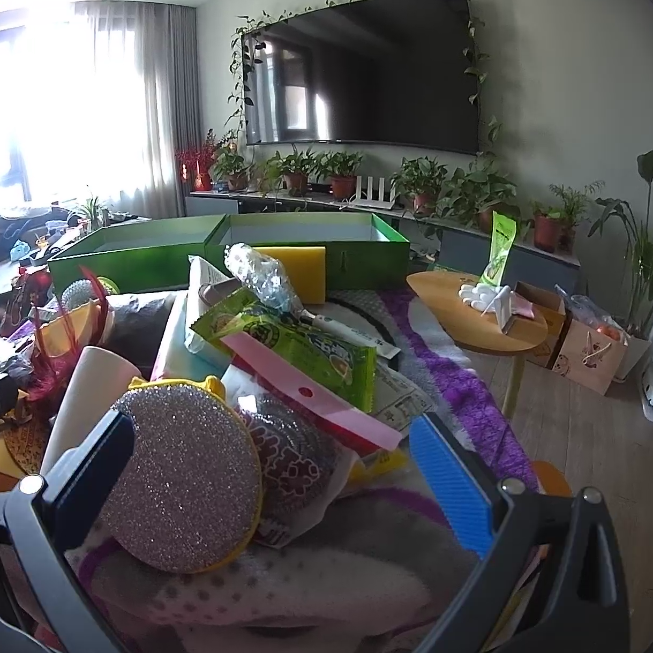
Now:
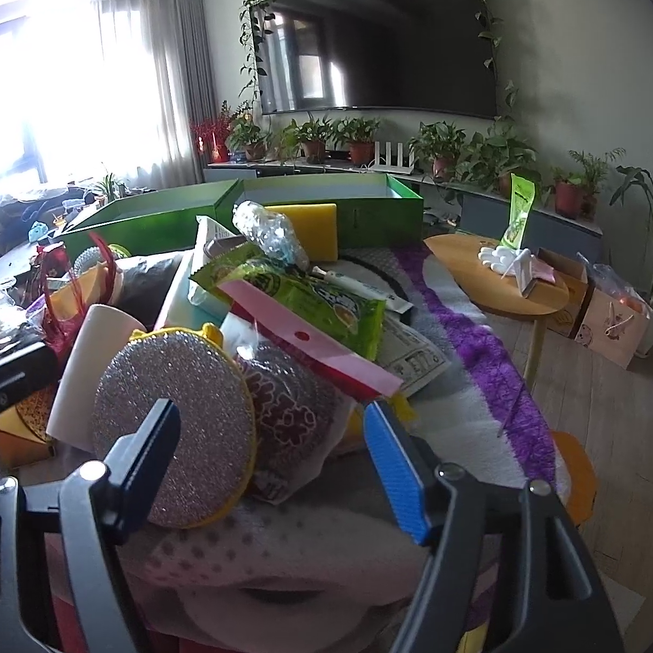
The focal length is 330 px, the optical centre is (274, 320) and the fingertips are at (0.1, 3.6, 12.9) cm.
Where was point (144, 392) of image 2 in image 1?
[146, 442]
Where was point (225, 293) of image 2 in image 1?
[226, 345]
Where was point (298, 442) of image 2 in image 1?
[302, 492]
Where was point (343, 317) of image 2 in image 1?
[339, 368]
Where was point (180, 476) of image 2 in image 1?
[186, 526]
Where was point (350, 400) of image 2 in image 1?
[351, 453]
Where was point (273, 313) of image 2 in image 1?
[275, 368]
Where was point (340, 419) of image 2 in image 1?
[341, 469]
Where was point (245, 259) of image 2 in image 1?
[241, 306]
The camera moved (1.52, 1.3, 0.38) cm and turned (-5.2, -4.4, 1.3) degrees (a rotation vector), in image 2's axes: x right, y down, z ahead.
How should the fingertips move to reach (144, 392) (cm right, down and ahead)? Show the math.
Match in image 1: (146, 442)
Lens distortion: too large to triangulate
Depth by eye ≈ 15.5 cm
Right of the camera ≈ -6.6 cm
Down from the camera ≈ 3.6 cm
From the fingertips = (right, down, depth) − fingertips = (-6.6, 3.6, 15.5) − (0.1, 3.6, 12.9) = (-6.7, 0.0, 2.6) cm
If I closed now, would that point be between the fingertips? no
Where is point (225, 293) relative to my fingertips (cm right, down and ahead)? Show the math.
Match in image 1: (226, 345)
Lens distortion: small
With the camera's turn undone = (226, 345) rotated by (5.2, 4.4, -1.3) degrees = (252, 316)
Parallax in x = 252 − 225 = 27 px
Pixels from centre = 252 − 274 = -22 px
Depth = (focal length × move right − pixels from centre × move ahead) ÷ parallax = (330 × 1.52 − (-22) × 0.38) ÷ 27 = (501.6 − (-8.36)) ÷ 27 = 509.96 ÷ 27 = 18.9 cm
Right of the camera = (x − centre x) × depth ÷ focal length = (225 − 274) × 18.9 ÷ 330 = -2.8 cm
Down from the camera = (y − centre y) × depth ÷ focal length = (293 − 320) × 18.9 ÷ 330 = -1.5 cm
From the fingertips = (right, down, depth) − fingertips = (-2.8, -1.5, 18.9) − (0.1, 3.6, 12.9) = (-2.9, -5.1, 6.0) cm
If I closed now, would that point be between the fingertips? no
